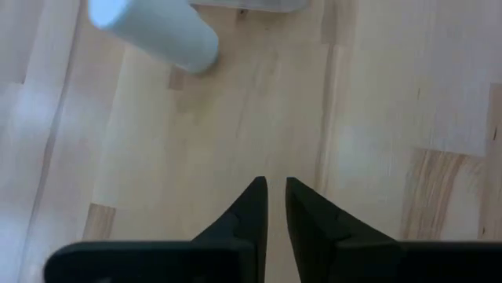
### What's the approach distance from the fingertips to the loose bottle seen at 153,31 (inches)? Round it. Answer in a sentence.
Measured along the approach axis, the fingertips are short of the loose bottle seen at 153,31 by 2 inches.

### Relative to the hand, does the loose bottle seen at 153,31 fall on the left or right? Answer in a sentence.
With respect to the fingers, the loose bottle seen at 153,31 is located on the left.

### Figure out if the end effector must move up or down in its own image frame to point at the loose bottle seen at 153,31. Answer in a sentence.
To be aimed dead at the loose bottle seen at 153,31, I should move in my camera view up.

